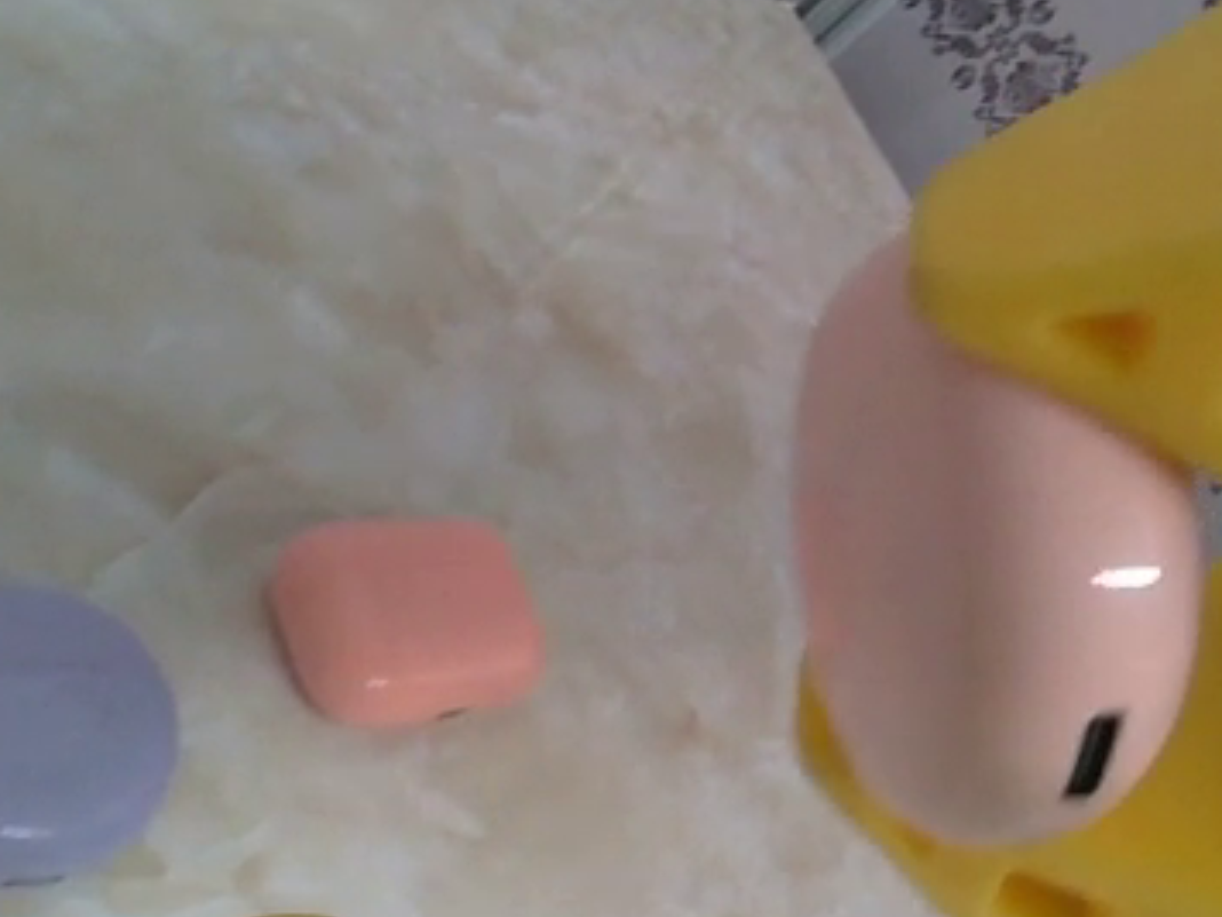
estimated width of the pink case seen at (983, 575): 36 mm
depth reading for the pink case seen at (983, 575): 89 mm
